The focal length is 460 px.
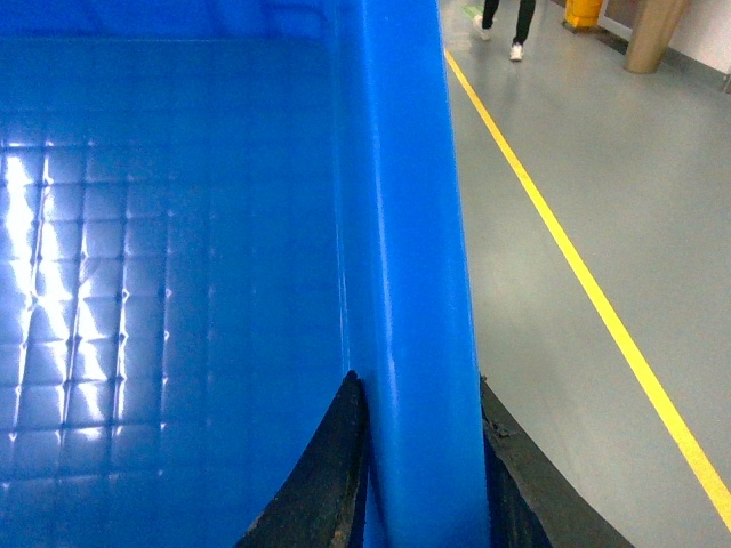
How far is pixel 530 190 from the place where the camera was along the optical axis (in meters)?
2.043

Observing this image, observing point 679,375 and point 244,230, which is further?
point 679,375

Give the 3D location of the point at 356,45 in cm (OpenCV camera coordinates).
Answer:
(-0.4, -4.6, 8.7)

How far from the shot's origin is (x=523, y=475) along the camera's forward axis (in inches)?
2.62

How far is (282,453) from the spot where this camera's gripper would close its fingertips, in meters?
0.133

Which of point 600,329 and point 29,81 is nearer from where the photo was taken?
point 29,81

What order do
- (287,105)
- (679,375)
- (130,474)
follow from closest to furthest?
(130,474), (287,105), (679,375)

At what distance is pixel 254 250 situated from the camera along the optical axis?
232 millimetres

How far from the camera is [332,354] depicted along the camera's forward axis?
22.2 cm

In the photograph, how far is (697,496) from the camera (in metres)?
1.125

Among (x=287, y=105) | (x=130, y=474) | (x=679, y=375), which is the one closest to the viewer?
(x=130, y=474)

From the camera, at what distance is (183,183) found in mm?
237

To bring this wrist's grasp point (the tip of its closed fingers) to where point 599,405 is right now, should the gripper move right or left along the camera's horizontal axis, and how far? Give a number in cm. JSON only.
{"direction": "right", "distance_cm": 62.6}

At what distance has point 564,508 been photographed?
63 millimetres

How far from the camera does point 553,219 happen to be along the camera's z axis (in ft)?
6.243

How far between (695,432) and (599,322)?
1.327ft

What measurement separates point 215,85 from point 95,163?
0.076 metres

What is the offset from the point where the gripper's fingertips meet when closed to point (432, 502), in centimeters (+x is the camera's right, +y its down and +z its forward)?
(-0.1, 1.0, -3.3)

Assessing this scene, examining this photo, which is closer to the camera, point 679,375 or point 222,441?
point 222,441

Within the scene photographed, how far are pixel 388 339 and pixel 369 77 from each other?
48 mm

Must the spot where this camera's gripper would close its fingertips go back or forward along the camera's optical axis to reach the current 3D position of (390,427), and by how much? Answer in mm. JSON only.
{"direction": "back", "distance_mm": 31}

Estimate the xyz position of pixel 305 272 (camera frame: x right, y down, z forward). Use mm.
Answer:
(-35, -6, 232)

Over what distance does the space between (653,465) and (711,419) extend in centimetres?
25.6

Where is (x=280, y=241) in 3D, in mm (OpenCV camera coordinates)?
(-49, -22, 235)

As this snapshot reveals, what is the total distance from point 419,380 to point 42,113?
10.77 inches

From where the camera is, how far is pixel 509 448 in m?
0.072
